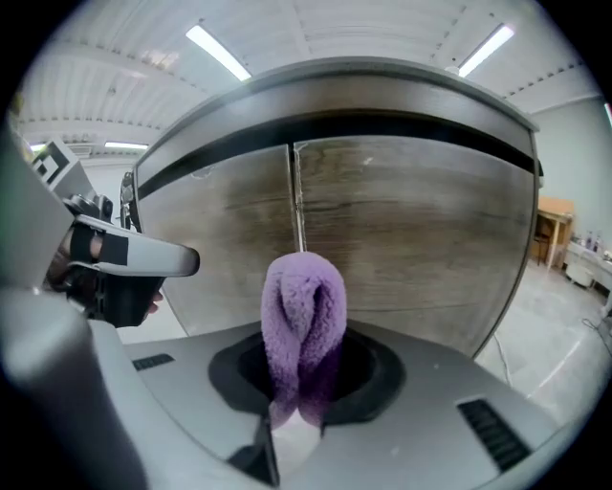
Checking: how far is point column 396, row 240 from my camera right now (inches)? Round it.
5 in.
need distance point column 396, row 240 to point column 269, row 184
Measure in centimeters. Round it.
That's roughly 15 cm.
